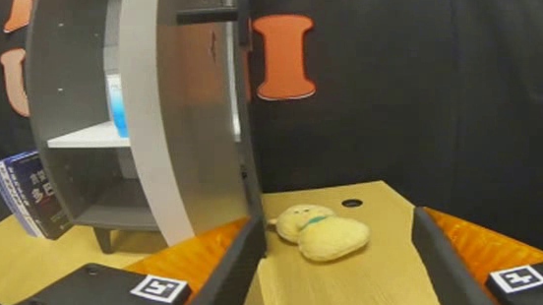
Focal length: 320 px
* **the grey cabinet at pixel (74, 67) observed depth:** 61 cm
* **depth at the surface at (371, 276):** 50 cm
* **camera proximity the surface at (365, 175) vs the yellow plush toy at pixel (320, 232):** the yellow plush toy at pixel (320, 232)
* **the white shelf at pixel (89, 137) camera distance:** 59 cm
